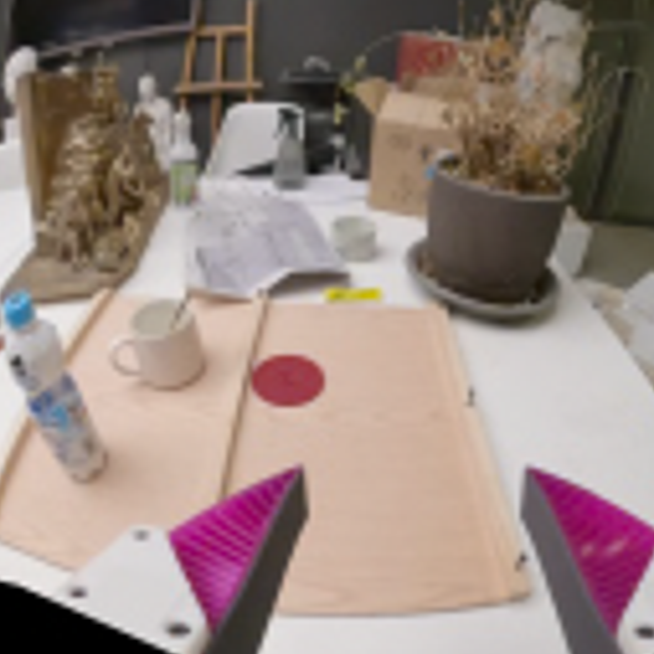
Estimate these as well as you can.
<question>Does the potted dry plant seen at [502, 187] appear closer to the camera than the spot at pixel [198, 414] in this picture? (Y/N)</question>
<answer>N</answer>
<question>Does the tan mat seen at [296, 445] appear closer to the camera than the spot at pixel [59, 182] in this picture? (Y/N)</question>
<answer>Y</answer>
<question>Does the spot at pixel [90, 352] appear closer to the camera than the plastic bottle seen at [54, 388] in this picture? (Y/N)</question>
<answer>N</answer>
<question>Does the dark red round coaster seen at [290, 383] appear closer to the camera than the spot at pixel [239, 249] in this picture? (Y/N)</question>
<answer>Y</answer>
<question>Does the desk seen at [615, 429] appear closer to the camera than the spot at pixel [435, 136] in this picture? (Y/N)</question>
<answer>Y</answer>
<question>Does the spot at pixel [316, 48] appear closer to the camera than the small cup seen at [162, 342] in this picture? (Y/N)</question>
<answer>N</answer>
